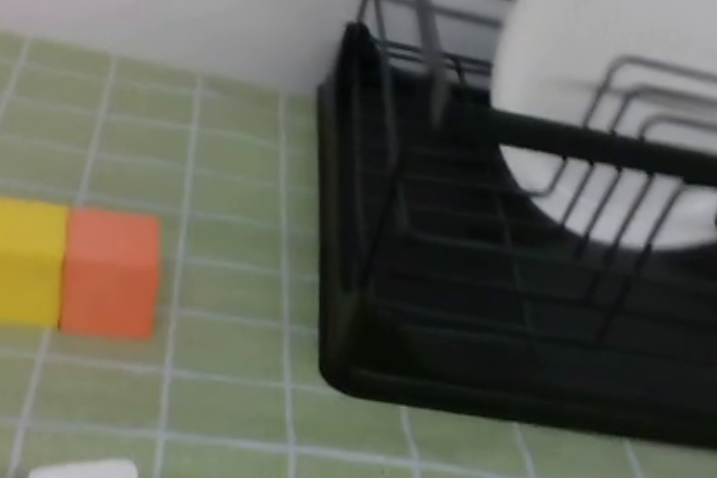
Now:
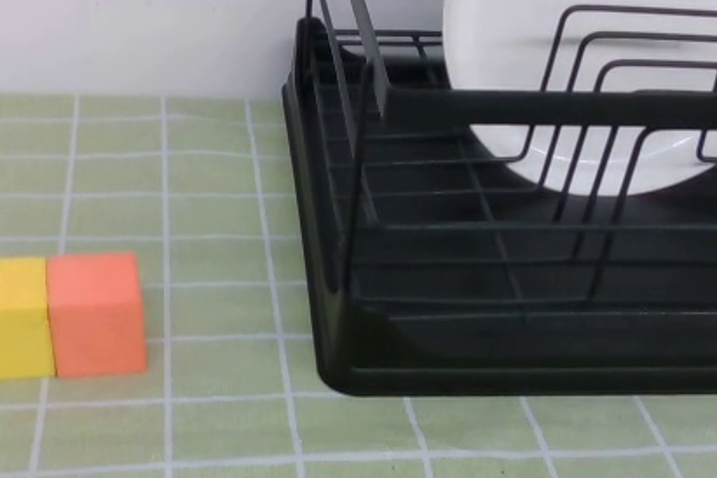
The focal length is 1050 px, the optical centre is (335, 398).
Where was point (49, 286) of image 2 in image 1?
[69, 237]
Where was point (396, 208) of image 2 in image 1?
[418, 220]
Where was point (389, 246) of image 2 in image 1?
[408, 256]
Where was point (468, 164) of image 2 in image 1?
[494, 192]
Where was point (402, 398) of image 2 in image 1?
[399, 406]
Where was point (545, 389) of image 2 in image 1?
[541, 421]
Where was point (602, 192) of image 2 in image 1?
[626, 242]
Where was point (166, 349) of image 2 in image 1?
[172, 321]
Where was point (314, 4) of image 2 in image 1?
[367, 12]
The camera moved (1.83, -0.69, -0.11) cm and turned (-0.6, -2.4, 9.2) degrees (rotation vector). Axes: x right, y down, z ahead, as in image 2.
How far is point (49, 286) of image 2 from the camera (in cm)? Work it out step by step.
Same point in image 1: (69, 237)
Lens distortion: small
Corrected for the turn = (69, 237) rotated by (0.6, 2.4, -9.2) degrees = (92, 268)
Disparity in x = 92 - 49 = 43 px
Pixels from centre = 92 - 335 = -243 px
Depth = (focal length × move right - pixels from centre × move ahead) / disparity = (1050 × 1.83 - (-243) × (-0.11)) / 43 = (1921.5 - 26.73) / 43 = 1894.77 / 43 = 44.1 cm
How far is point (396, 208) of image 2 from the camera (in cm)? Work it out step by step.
Same point in image 1: (418, 220)
Lens distortion: small
Corrected for the turn = (418, 220) rotated by (0.6, 2.4, -9.2) degrees = (432, 193)
Disparity in x = 432 - 396 = 36 px
Pixels from centre = 432 - 335 = 97 px
Depth = (focal length × move right - pixels from centre × move ahead) / disparity = (1050 × 1.83 - 97 × (-0.11)) / 36 = (1921.5 - (-10.67)) / 36 = 1932.17 / 36 = 53.7 cm
